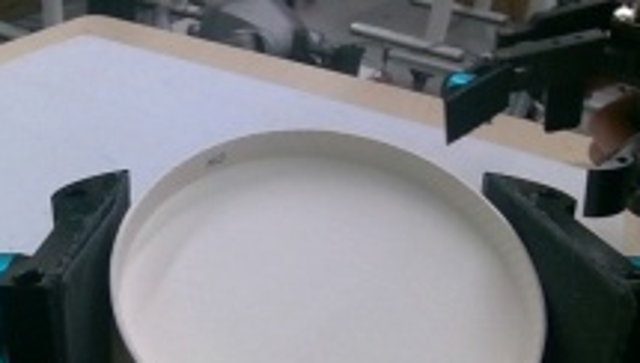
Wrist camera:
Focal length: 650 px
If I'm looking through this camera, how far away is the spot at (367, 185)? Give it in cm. 10.2
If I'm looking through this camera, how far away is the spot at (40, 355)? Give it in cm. 7.1
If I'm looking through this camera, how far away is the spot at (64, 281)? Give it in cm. 7.2
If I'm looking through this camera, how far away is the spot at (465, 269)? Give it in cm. 9.3
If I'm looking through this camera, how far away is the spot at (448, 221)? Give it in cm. 9.9
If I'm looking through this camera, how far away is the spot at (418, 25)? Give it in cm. 311.1
